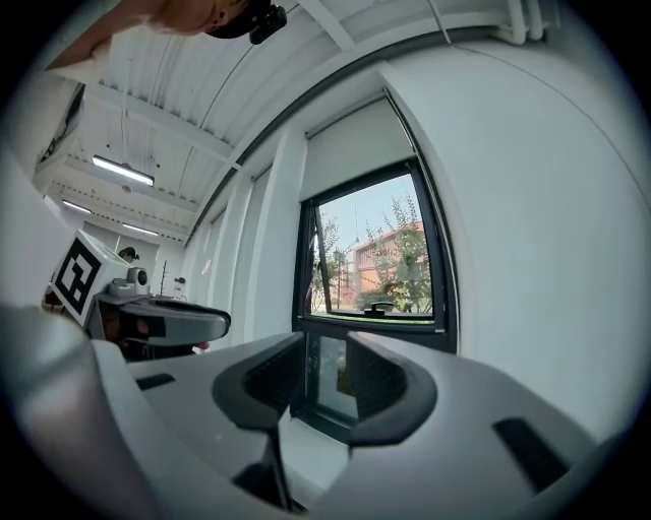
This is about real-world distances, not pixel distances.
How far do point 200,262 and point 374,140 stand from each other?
132.91 inches

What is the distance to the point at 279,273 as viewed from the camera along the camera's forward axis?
776 mm

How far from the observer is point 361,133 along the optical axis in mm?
787

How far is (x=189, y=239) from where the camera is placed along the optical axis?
3.687m

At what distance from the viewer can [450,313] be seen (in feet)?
1.287

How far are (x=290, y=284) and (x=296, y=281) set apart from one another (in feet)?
0.142

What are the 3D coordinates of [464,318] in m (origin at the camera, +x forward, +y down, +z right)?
(0.334, 0.176, 0.397)

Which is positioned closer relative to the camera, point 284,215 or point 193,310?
point 193,310

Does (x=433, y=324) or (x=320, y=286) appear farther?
(x=320, y=286)

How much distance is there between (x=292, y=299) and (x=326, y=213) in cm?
60.8

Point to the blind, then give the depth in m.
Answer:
(356, 147), 0.782 m

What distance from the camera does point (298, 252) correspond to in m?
0.909

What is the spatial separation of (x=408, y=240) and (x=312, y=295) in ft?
2.097

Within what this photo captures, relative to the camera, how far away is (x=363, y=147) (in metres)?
0.749

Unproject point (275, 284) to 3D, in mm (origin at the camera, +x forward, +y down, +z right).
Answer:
(745, 140, -253)

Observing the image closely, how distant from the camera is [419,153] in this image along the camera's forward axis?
0.551 meters

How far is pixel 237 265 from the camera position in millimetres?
1391

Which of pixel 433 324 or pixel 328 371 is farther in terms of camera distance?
pixel 328 371
